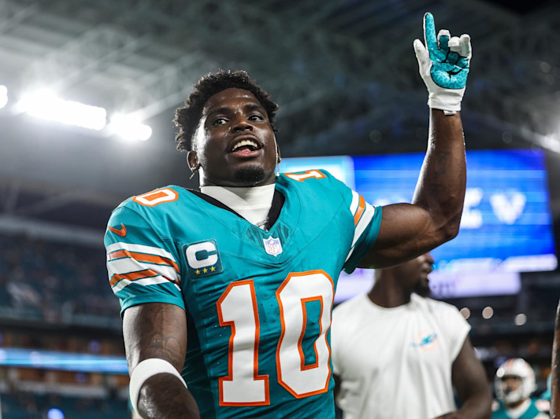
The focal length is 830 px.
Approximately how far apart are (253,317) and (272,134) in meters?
0.64

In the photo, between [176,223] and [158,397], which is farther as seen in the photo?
[176,223]

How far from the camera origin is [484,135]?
1760cm

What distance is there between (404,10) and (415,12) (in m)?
0.22

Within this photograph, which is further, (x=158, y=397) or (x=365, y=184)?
(x=365, y=184)

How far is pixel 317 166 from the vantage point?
1550 cm

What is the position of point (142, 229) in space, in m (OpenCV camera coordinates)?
(-0.38, 0.06, 2.27)

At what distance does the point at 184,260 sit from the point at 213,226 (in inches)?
5.4

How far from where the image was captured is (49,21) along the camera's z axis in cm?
1268

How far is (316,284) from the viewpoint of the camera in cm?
234

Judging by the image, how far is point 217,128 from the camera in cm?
258

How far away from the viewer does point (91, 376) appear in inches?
676

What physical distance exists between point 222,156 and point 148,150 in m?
13.8

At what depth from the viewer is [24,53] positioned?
13.7 m

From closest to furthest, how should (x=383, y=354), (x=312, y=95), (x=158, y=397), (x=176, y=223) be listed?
(x=158, y=397)
(x=176, y=223)
(x=383, y=354)
(x=312, y=95)

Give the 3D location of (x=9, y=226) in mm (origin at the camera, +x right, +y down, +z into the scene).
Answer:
(-6793, 436, 20683)

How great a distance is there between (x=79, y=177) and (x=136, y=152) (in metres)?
1.41

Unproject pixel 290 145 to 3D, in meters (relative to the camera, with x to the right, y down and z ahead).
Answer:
(0.20, -1.27, 16.24)

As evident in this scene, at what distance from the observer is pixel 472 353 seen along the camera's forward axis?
4085 millimetres

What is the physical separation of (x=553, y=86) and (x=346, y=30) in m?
4.15

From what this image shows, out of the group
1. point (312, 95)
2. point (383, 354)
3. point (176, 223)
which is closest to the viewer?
point (176, 223)

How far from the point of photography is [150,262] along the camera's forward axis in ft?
7.28
